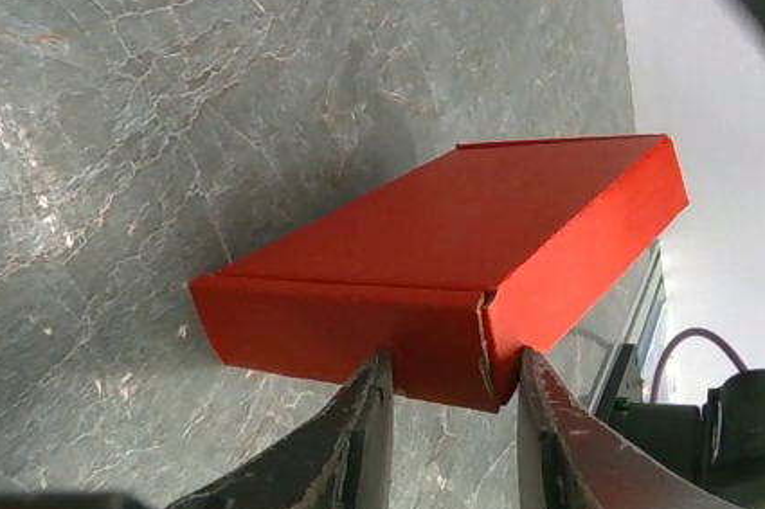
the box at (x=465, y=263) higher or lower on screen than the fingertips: Higher.
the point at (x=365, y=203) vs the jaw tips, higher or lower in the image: Higher.
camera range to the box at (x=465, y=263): 15.1 cm.
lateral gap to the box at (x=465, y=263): Right 0.3 cm.
